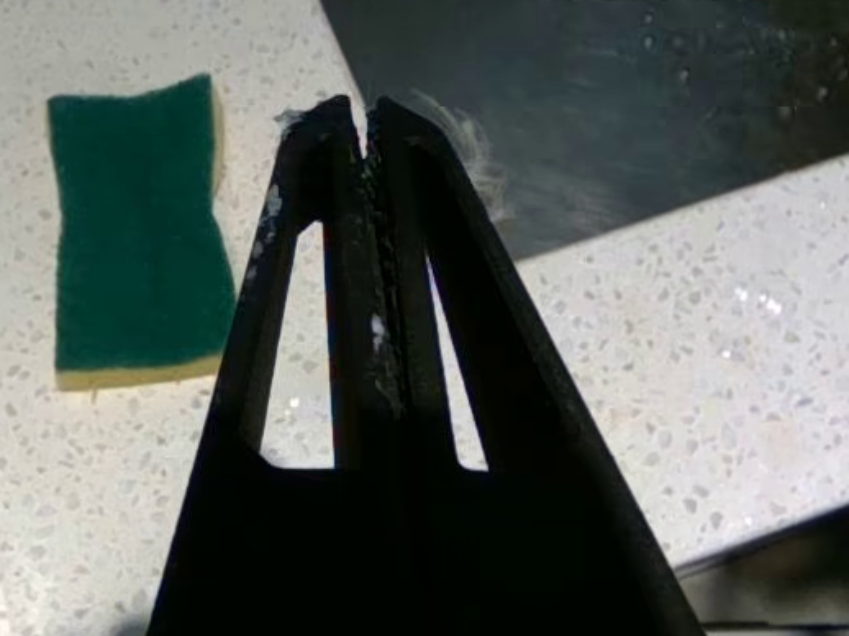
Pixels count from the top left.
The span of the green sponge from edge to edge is five centimetres.
